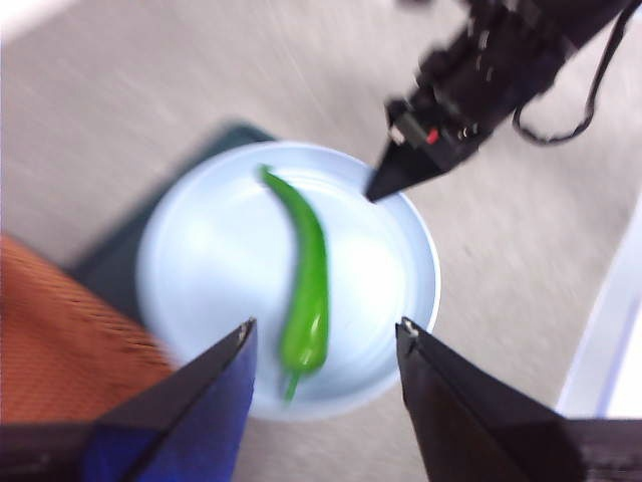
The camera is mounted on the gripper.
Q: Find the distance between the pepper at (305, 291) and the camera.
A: roughly 33.3 centimeters
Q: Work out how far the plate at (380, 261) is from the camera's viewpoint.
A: roughly 41.2 centimeters
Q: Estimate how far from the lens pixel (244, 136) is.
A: roughly 52.2 centimeters
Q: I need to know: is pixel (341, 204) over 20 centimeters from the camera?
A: yes
